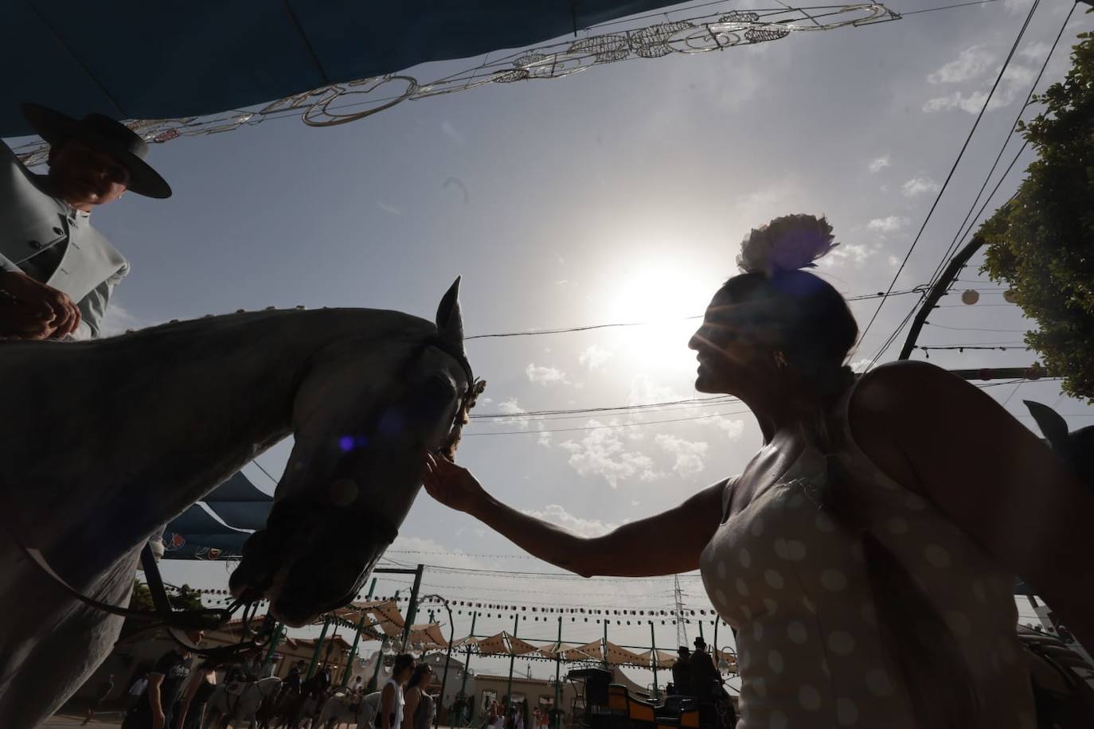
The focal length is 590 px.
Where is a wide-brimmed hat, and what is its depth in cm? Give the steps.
Location: (103, 142)
Edge pixels: (23, 104), (169, 186)
Apparent size = sqrt((169 - 23)^2 + (186 - 104)^2) = 167 px
Actual size: about 33.8 cm
Depth = focal length * actual size / apparent size = 590 * 33.8 / 167 = 119.4 cm
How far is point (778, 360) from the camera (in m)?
0.735
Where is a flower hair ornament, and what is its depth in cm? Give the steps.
Location: (786, 245)
Edge pixels: (737, 259), (830, 231)
Apparent size = sqrt((830 - 737)^2 + (259 - 231)^2) = 97 px
Actual size: about 13.1 cm
Depth = focal length * actual size / apparent size = 590 * 13.1 / 97 = 79.7 cm
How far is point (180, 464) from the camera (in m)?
0.717
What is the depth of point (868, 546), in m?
0.538
